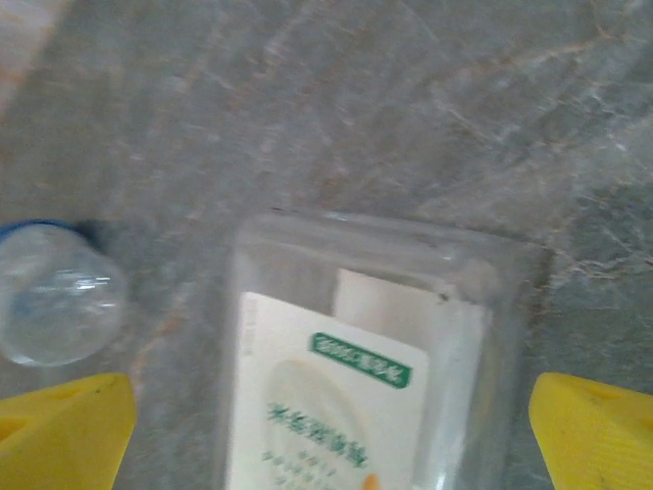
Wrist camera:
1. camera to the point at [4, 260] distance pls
About 21.7 centimetres.
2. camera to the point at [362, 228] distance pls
About 15.9 centimetres.
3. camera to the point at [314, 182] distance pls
About 17.2 centimetres.
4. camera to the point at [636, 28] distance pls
About 10.8 centimetres.
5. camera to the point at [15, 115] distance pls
About 35.9 centimetres.
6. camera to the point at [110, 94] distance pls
About 26.5 centimetres.
